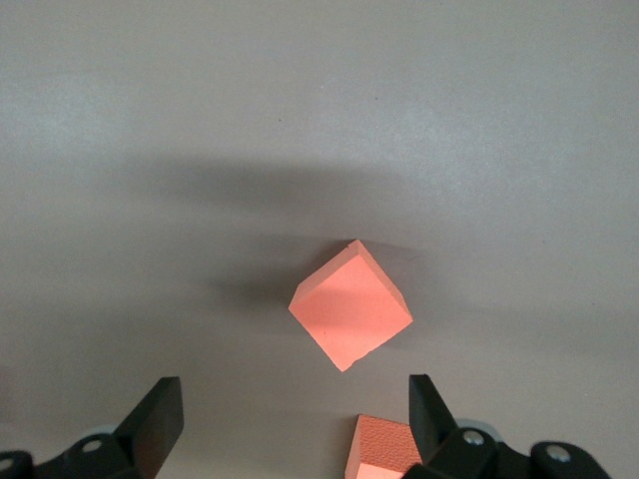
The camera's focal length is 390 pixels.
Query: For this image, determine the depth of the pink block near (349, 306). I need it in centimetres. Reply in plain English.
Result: The pink block near (349, 306) sits about 25.7 centimeters away.
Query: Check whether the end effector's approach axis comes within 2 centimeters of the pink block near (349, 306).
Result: no
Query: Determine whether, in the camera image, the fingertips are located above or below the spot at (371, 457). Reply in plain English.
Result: The fingertips appear above the spot at (371, 457) in the camera image.
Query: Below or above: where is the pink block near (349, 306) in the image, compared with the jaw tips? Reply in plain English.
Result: The pink block near (349, 306) appears above the jaw tips in the image.
